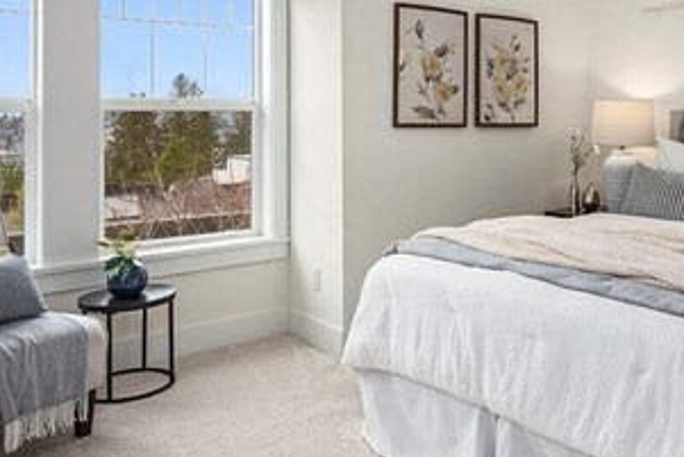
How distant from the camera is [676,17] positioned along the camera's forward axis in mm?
4204

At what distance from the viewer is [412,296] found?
2668 mm

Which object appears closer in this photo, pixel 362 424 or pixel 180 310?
pixel 362 424

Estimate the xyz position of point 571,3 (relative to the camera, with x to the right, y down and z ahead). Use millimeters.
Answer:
(1458, -1433, 4718)

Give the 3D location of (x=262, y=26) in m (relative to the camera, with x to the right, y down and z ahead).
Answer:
(-0.42, -1.12, 4.39)

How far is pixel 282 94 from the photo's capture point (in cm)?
440

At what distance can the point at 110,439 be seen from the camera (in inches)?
124

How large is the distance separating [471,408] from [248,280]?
218cm

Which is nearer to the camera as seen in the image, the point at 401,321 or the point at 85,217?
the point at 401,321

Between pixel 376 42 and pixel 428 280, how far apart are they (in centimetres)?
179

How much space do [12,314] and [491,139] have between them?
2.62m

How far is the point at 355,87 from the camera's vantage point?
3.95 metres

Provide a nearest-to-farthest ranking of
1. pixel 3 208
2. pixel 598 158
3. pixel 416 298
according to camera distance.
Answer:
pixel 416 298
pixel 3 208
pixel 598 158

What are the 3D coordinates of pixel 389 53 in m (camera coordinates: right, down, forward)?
(0.26, -0.92, 4.04)

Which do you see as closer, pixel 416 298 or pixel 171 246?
pixel 416 298

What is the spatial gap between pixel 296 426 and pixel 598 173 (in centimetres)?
267

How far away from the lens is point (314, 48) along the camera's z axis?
13.6 feet

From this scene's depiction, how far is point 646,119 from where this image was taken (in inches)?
167

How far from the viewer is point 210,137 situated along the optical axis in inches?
171

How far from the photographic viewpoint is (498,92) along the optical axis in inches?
174

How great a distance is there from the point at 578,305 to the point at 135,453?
1.78 meters

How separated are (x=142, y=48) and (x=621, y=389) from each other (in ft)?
10.2

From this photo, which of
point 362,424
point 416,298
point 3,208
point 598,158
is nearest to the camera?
point 416,298
